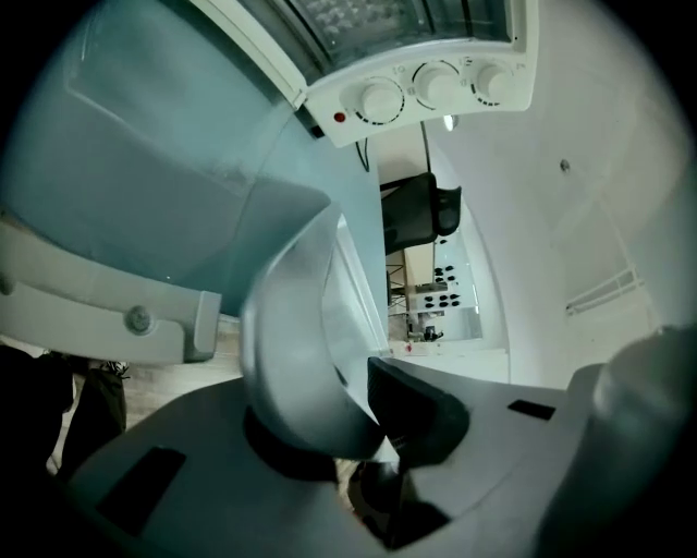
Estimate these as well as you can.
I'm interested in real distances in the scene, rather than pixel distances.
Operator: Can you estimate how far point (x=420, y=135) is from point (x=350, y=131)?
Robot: About 73.6 cm apart.
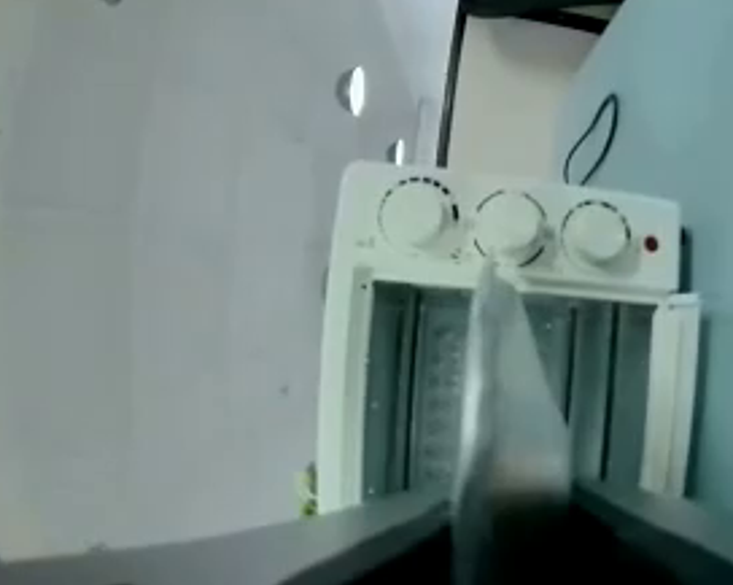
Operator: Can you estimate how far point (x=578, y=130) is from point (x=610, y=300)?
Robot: About 51.3 cm apart.
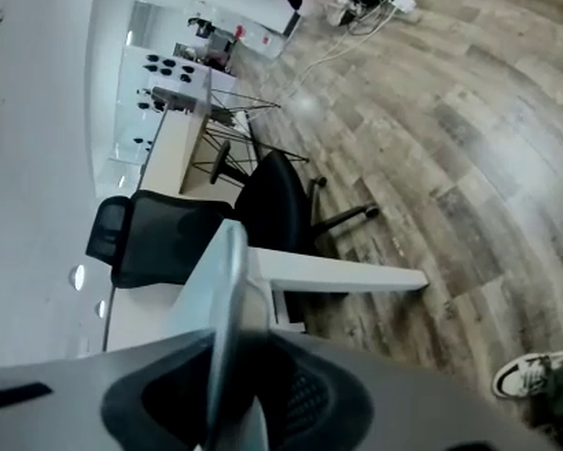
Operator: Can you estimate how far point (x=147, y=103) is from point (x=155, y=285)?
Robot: About 446.8 cm apart.
